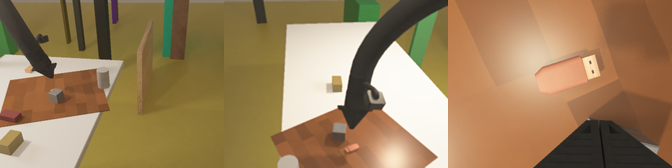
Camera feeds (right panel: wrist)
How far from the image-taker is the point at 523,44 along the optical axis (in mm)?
183

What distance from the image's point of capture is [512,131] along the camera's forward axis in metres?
0.190

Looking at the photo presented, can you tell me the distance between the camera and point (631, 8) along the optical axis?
0.189 metres

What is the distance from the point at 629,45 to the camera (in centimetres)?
19.2

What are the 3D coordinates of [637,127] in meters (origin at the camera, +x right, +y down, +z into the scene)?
(0.055, 0.031, 0.201)

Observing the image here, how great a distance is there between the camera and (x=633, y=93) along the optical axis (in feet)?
0.647

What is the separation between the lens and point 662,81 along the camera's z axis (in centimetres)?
19.9

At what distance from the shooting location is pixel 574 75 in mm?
180

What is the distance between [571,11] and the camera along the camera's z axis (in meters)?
0.184

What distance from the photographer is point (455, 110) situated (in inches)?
7.23
